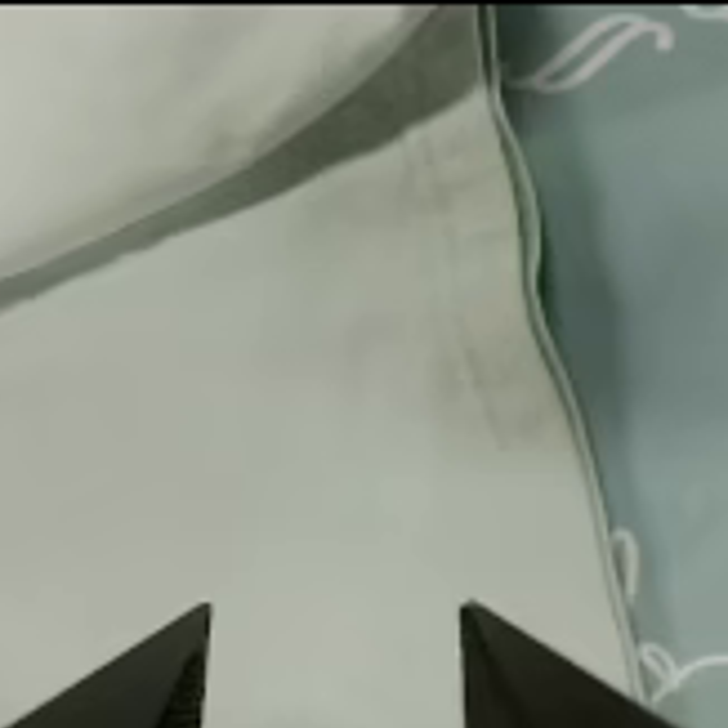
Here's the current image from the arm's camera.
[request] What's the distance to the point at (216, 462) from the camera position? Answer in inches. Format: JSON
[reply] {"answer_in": 10.9}
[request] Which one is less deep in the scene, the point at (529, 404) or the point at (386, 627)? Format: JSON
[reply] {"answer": "point at (529, 404)"}
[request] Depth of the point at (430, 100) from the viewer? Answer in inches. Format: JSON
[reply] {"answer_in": 8.4}
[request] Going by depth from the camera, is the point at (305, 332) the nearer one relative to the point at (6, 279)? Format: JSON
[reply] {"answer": true}
